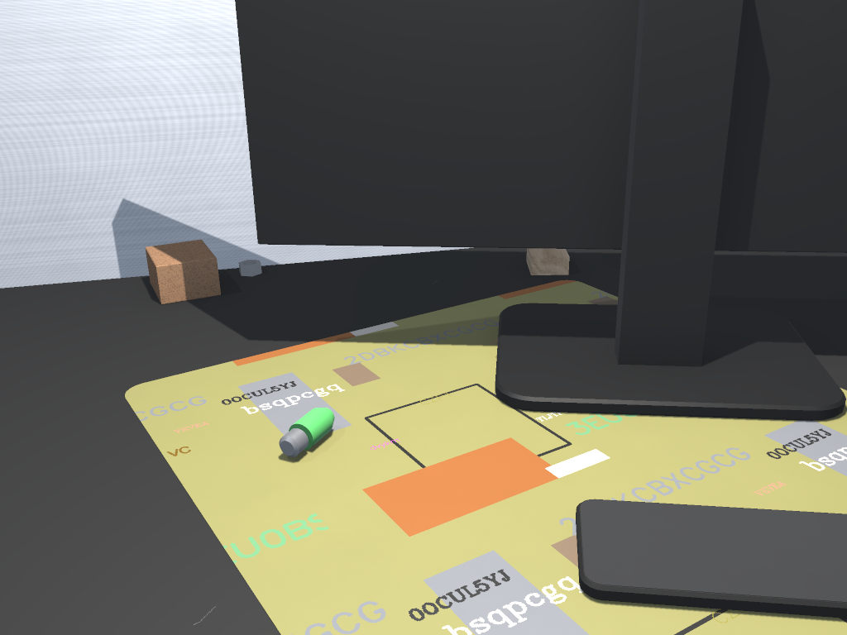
Checking the monitor @ (571, 171) against the box @ (183, 271), the one with less depth is the monitor.
The estimated depth of the block @ (547, 261) from the camera is 78.0 centimetres.
Looking through the camera, the point at (715, 311) is about 66.7 centimetres away.
The range from the camera to the nut @ (250, 268) is 79.3 centimetres.
